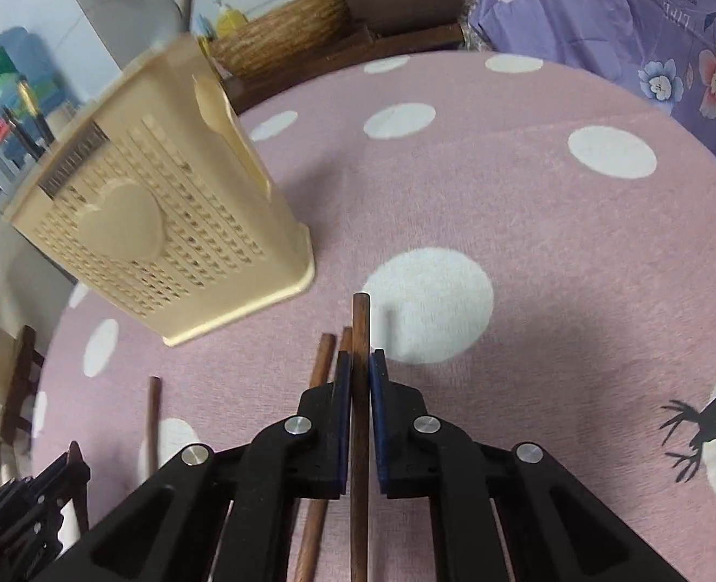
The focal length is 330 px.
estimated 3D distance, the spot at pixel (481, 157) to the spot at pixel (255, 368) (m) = 0.205
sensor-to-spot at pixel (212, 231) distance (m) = 0.154
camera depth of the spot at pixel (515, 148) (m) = 0.206
